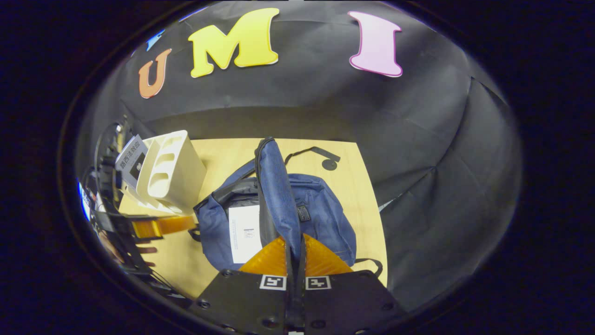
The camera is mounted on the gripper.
Operator: Based on this photo, what's the distance between the surface at x=395, y=98 and the surface at x=265, y=268?
Robot: 616 millimetres
Operator: The surface at x=188, y=269 and the surface at x=333, y=144: which one is nearer to the camera?
Robot: the surface at x=188, y=269
Operator: Could you estimate how far the surface at x=265, y=268 is from the camera?
Robot: 84 millimetres
Operator: Does the gap between the lens and the surface at x=306, y=268 exceed 200 millimetres?
Robot: no
Operator: Determine the distance from the surface at x=205, y=280 to the surface at x=333, y=144.
Robot: 763 millimetres
